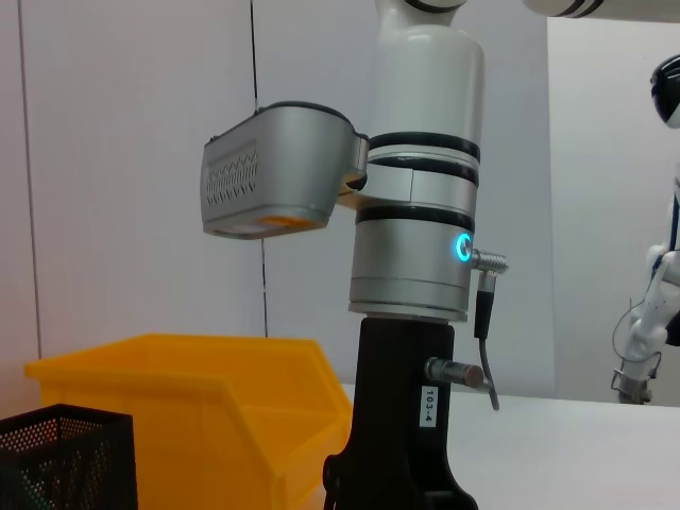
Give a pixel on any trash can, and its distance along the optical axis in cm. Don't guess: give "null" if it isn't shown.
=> column 202, row 413, 43 cm
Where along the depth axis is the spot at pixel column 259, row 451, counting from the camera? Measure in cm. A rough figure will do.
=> 42 cm.
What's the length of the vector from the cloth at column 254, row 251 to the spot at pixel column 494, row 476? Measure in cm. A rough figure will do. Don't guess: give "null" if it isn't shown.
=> null
